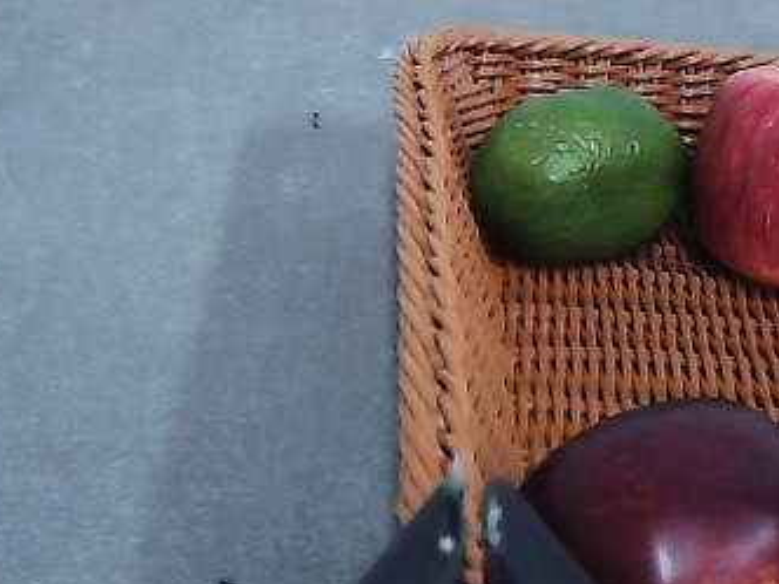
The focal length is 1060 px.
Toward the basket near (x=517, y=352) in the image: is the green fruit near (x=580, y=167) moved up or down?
down

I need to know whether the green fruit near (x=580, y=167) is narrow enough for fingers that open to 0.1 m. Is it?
yes

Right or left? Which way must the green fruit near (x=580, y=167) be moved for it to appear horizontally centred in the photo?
left

